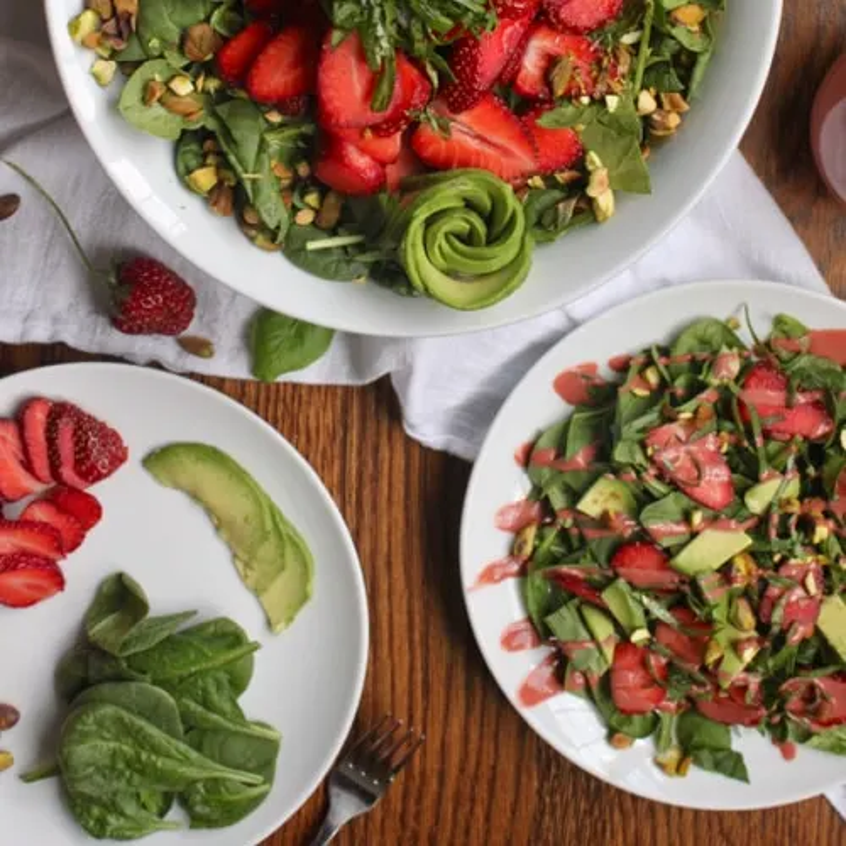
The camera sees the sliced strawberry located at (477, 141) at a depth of 74.4 centimeters.
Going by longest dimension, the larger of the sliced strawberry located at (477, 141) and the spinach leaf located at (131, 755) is the spinach leaf.
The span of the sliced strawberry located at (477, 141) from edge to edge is 2.7 centimeters.
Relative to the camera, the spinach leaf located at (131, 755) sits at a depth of 85.8 centimeters.
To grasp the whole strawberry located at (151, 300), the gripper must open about 3.1 centimeters.
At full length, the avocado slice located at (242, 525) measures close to 8.9 centimeters.
